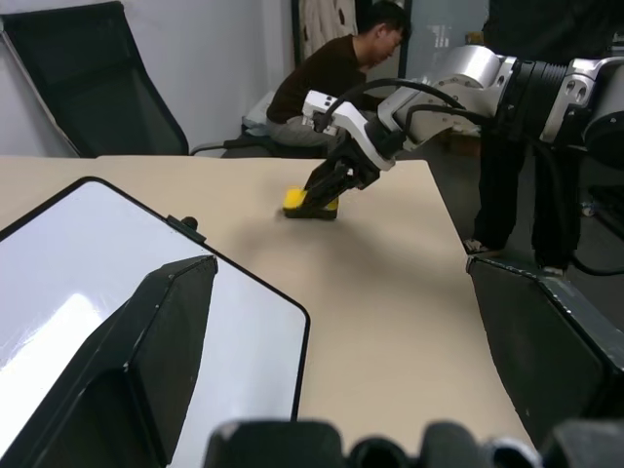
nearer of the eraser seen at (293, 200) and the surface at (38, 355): The surface at (38, 355)
